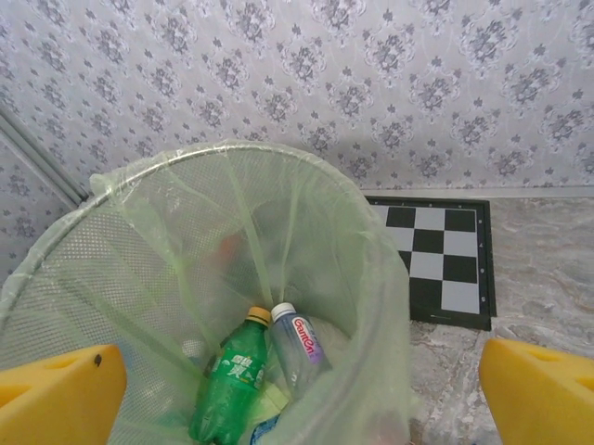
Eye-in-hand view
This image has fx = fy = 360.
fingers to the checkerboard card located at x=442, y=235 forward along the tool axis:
367 millimeters
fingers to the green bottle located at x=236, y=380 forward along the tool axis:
225 millimeters
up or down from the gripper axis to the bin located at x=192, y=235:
Down
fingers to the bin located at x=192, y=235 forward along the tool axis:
260 millimeters
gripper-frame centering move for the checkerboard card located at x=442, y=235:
Right: 196 millimeters / down: 154 millimeters
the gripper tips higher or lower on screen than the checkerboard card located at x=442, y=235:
Lower
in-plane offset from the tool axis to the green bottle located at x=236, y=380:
Left: 70 millimeters / down: 264 millimeters
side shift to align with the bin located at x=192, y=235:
Left: 108 millimeters
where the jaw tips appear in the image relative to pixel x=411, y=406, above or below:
Above
